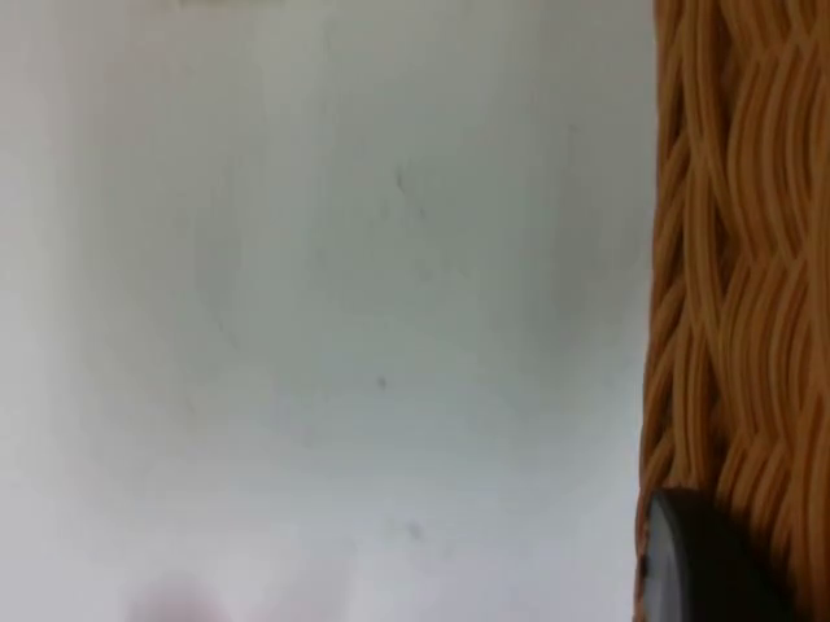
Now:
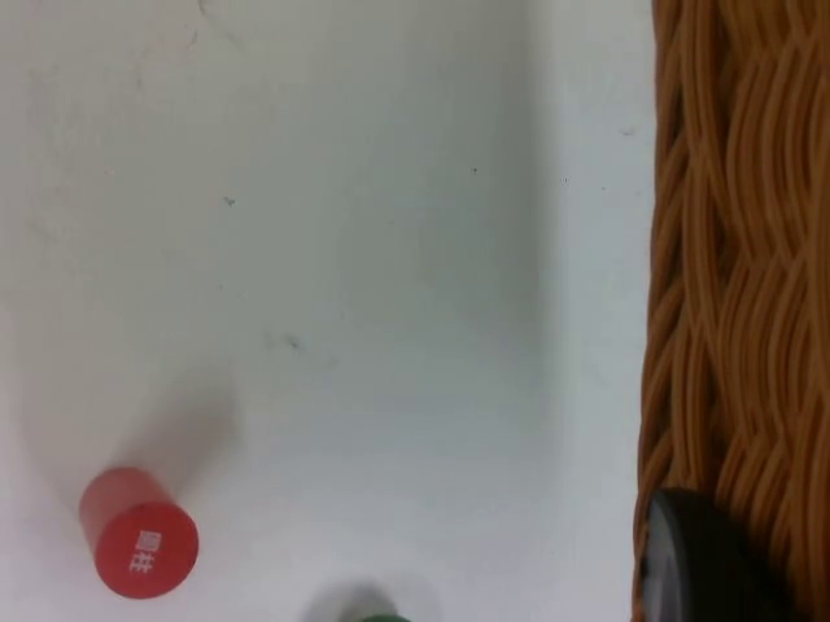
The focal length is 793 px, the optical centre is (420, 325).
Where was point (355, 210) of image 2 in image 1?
[507, 410]
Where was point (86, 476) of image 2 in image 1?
out of view
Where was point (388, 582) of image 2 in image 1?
out of view
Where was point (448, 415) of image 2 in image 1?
out of view
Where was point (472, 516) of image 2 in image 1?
out of view
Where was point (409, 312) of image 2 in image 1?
[537, 521]
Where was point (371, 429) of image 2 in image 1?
out of view
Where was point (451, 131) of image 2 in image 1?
[616, 328]
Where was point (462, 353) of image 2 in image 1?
[579, 565]
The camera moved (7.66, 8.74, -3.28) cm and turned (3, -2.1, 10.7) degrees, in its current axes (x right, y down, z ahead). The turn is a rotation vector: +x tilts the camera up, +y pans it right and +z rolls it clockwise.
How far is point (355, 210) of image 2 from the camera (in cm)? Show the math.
Match in image 1: (507, 410)
Lens distortion: small
Corrected for the turn = (507, 410) rotated by (-3, 2.1, -10.7) degrees = (555, 432)
Shift in y = 432 − 210 = 222 px
Pixels from centre = 432 − 325 = 107 px
Depth = (focal length × move down − pixels from centre × move ahead) / shift = (793 × 8.74 − 107 × (-3.28)) / 222 = (6930.82 − (-350.96)) / 222 = 7281.78 / 222 = 32.8 cm
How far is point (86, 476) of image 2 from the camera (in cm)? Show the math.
Match in image 1: out of view, so can't triangulate
Depth ≈ 28.0 cm
